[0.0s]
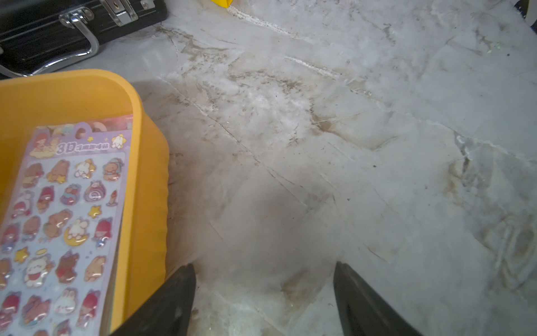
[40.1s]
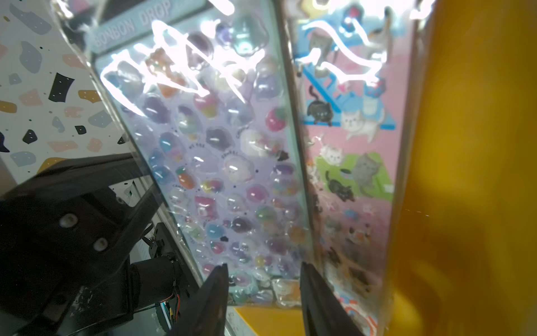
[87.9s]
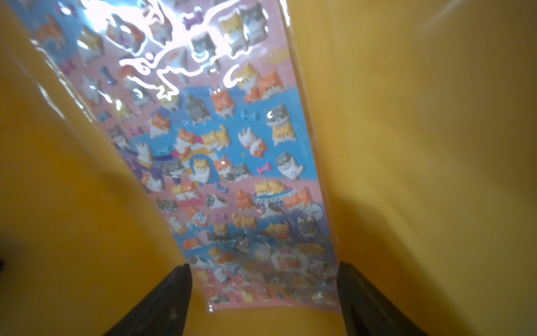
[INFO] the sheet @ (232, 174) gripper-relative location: Left 1.8 centimeters / up 4.0 centimeters / forward 2.6 centimeters
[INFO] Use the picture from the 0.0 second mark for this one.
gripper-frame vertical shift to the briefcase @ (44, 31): Up 12.2 centimeters
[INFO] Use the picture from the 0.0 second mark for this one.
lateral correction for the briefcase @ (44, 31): Left
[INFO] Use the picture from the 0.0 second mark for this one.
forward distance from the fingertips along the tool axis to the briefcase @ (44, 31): 19.3 centimeters
